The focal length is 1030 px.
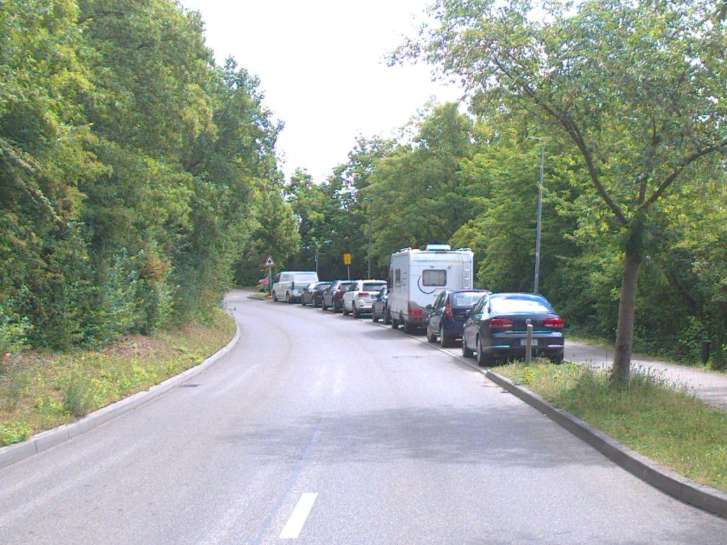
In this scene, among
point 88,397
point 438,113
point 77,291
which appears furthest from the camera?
point 438,113

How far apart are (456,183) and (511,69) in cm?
4792

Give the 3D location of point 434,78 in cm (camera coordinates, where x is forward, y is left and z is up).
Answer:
(1228, -86, 221)

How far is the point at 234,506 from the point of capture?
7580 millimetres

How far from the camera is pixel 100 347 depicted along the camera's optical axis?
19.8 metres

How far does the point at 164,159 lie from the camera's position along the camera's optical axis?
82.2ft

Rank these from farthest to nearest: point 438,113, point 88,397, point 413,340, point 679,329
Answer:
point 438,113
point 413,340
point 679,329
point 88,397

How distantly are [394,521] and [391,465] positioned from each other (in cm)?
234

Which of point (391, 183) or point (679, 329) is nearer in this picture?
point (679, 329)

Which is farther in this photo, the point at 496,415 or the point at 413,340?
the point at 413,340

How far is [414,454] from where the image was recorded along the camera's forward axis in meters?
9.99

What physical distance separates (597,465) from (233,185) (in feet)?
68.9

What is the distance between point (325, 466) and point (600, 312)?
22390mm

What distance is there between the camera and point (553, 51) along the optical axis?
1250cm

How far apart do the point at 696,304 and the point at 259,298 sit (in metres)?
51.4

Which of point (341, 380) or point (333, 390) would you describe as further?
point (341, 380)

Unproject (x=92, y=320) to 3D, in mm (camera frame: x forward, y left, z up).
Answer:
(19102, 4905, -836)

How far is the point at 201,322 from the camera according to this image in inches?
1307

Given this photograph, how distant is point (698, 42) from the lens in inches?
430

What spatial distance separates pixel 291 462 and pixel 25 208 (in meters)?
7.21

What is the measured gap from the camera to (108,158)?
1836 cm

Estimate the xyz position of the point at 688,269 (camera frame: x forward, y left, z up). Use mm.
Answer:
(23820, -7693, 86)

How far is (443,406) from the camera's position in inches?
564
